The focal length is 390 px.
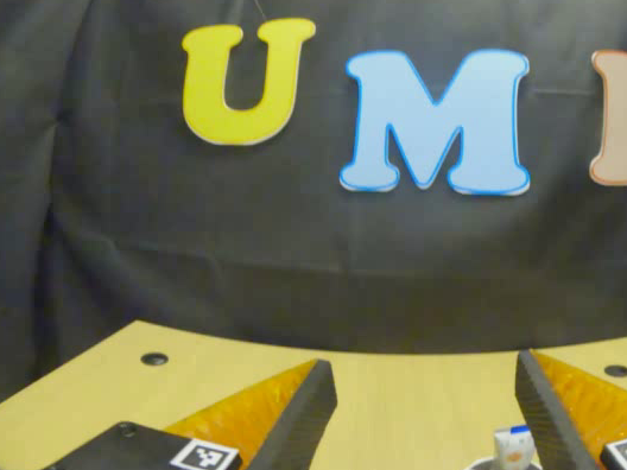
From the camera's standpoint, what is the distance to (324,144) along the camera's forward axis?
2.106 feet

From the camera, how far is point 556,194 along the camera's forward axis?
54.5cm

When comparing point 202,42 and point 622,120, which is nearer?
point 622,120

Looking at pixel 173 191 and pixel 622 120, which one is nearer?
pixel 622 120

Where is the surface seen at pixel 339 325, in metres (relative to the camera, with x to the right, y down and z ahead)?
(0.041, 0.196, 0.705)

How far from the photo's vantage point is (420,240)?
0.628 meters

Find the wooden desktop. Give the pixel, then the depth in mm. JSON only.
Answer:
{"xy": [390, 410], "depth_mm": 508}

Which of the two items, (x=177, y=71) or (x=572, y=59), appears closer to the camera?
(x=572, y=59)

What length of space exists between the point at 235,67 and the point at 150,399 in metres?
0.675

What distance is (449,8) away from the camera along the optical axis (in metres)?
0.532

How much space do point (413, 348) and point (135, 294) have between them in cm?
64.4

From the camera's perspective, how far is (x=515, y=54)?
1.682 ft

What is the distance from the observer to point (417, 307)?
2.151ft

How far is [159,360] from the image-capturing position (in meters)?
0.640

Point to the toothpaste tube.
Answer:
(512, 456)

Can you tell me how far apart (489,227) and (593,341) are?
1.173 ft

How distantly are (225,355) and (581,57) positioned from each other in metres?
0.907

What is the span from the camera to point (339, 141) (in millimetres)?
634

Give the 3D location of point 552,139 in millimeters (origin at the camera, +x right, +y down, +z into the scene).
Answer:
(399, -181, 528)
